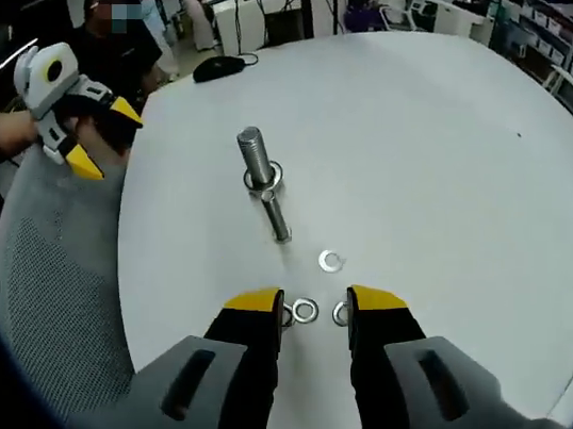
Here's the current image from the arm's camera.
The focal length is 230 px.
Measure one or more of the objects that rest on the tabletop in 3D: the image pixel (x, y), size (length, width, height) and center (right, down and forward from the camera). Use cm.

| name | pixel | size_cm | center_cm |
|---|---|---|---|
| silver metal bolt | [271, 204] | [1.1, 1.1, 6.1] | [-0.6, 0.7, 16.0] |
| silver metal bolt | [250, 142] | [1.9, 1.7, 6.8] | [-2.2, -4.0, 18.6] |

